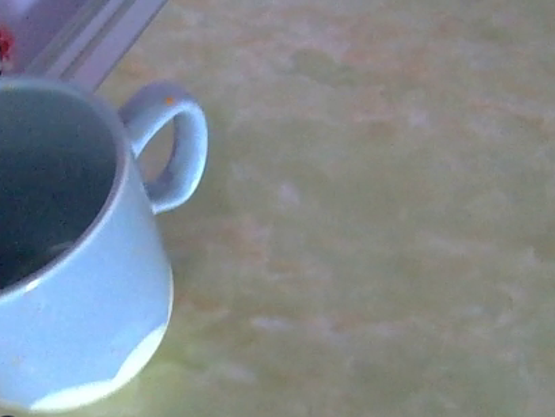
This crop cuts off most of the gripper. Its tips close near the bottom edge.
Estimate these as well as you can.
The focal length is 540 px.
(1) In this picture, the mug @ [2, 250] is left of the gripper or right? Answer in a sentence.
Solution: The side of the gripper that the mug @ [2, 250] is on is the left.
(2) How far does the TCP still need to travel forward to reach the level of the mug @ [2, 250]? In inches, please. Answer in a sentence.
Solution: The approach-axis offset between the TCP and the mug @ [2, 250] is 4.3 inches.
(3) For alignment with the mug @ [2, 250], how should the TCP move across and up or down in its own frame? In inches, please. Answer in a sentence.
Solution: The alignment correction needed for the mug @ [2, 250] in the end effector's frame is 4.4 inches to the left and 1.2 inches down.
